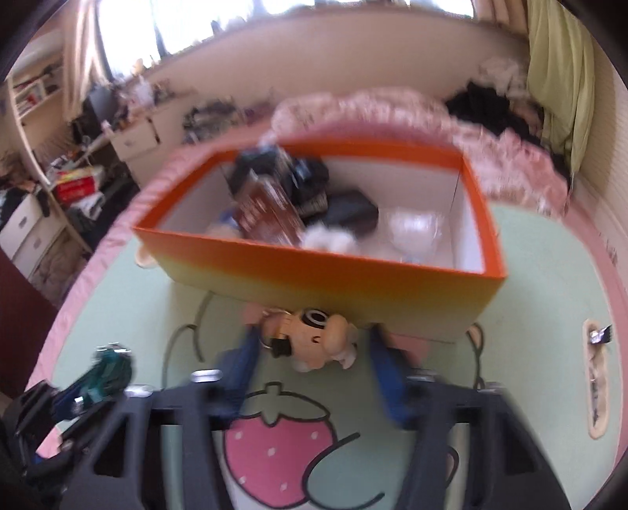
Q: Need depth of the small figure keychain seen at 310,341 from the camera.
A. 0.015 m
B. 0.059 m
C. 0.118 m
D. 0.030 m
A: C. 0.118 m
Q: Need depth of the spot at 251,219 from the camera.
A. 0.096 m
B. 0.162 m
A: B. 0.162 m
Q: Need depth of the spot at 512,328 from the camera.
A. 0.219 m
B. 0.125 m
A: B. 0.125 m
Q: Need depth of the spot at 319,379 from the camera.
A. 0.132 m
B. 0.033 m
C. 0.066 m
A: A. 0.132 m
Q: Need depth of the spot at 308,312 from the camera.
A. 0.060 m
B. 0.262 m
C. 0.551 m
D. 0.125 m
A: D. 0.125 m
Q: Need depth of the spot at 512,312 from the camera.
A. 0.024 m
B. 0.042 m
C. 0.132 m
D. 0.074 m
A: C. 0.132 m
